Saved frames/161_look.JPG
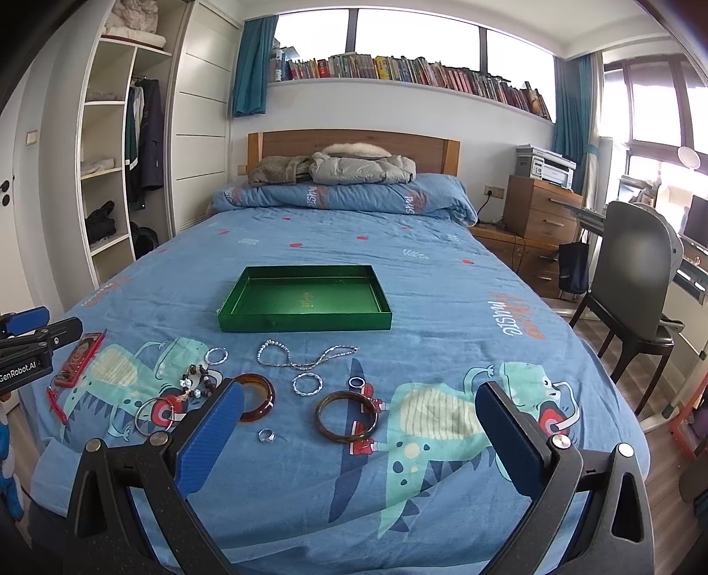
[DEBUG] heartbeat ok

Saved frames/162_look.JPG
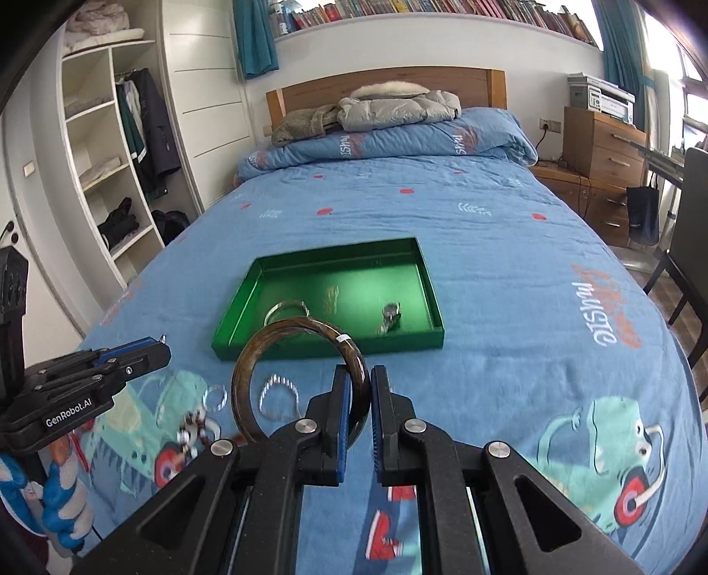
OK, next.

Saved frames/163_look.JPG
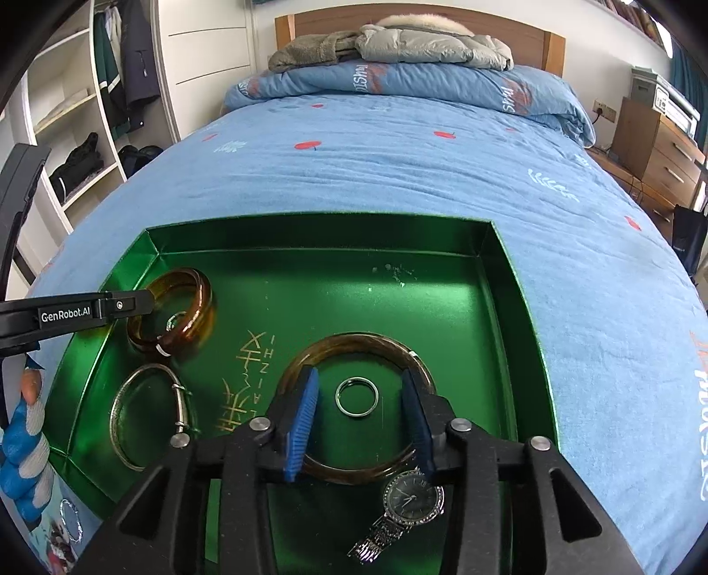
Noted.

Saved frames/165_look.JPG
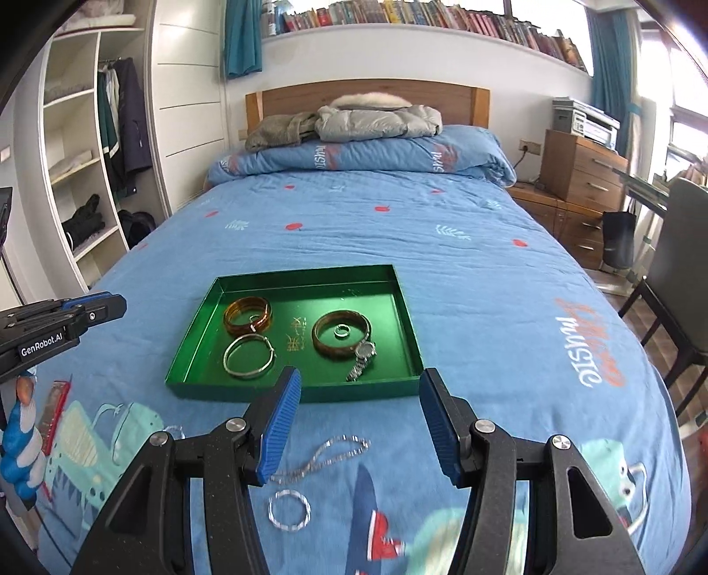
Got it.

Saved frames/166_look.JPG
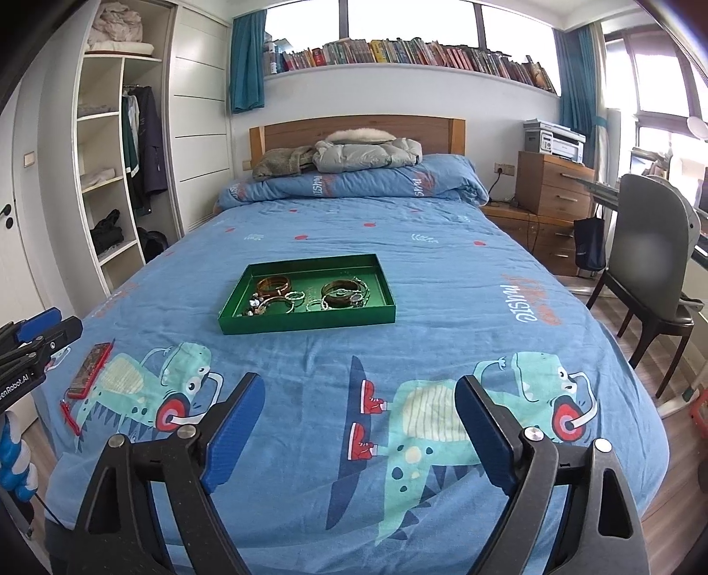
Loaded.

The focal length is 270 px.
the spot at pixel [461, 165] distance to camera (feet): 4.6
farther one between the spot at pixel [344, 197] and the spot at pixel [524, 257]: spot at pixel [344, 197]
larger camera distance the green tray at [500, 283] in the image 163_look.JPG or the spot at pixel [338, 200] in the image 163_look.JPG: spot at pixel [338, 200] in the image 163_look.JPG
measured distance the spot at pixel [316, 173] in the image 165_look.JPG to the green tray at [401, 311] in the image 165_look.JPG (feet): 3.3
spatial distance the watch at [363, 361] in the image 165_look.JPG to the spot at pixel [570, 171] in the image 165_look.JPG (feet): 5.5
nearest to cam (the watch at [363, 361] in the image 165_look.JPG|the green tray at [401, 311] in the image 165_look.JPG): watch
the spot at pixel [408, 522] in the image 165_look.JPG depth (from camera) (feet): 0.6
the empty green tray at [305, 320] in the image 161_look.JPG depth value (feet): 1.4
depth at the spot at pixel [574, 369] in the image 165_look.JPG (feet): 0.9
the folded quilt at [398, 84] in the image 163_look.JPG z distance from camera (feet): 2.4
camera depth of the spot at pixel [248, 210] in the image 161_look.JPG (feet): 4.6
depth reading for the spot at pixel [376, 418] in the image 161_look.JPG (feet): 1.0
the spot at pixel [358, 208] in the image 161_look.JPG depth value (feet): 4.7
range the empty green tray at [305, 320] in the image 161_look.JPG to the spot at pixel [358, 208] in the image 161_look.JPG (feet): 3.7
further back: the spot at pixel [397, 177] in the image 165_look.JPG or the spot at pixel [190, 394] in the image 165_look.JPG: spot at pixel [397, 177] in the image 165_look.JPG
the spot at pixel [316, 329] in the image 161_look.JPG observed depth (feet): 1.5
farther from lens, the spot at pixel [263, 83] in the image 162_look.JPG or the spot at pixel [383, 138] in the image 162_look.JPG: spot at pixel [263, 83] in the image 162_look.JPG
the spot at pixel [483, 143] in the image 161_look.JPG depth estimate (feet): 5.4
